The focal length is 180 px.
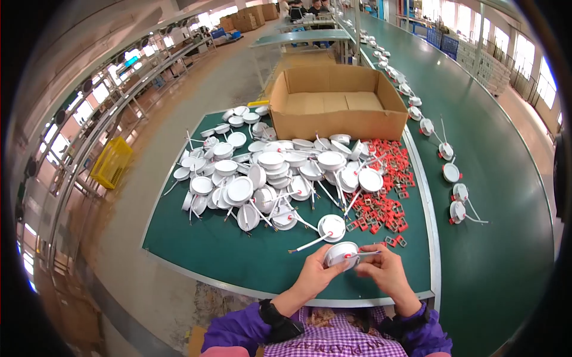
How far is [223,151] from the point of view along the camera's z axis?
1.925ft

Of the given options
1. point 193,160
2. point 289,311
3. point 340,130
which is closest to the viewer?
point 289,311

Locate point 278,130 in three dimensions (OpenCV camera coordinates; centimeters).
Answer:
(-4.0, -15.9, 62.3)

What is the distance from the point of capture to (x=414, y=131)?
61.6 cm

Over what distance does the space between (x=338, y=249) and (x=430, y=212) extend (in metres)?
0.356

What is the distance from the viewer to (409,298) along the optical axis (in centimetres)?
22.0

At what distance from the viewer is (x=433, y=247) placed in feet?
1.206

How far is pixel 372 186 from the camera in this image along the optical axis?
463 millimetres

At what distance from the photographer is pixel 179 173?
2.025ft

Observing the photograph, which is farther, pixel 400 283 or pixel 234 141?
pixel 234 141

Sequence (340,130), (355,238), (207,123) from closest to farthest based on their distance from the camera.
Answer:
(355,238) < (340,130) < (207,123)

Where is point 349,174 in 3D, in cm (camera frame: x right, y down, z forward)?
(16.1, -0.4, 48.4)

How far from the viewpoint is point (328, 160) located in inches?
19.41

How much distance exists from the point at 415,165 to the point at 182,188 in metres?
0.859

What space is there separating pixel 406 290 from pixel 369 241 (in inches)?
7.52

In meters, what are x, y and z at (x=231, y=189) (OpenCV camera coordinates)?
(-0.157, 0.036, 0.473)

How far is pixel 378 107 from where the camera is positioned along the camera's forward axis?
70.3cm

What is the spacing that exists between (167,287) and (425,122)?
81.53 inches

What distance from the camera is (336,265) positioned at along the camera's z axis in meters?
0.302

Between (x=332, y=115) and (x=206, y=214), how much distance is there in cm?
49.1

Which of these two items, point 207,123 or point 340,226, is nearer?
point 340,226

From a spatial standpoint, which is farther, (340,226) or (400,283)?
(340,226)

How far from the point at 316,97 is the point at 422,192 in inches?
23.90
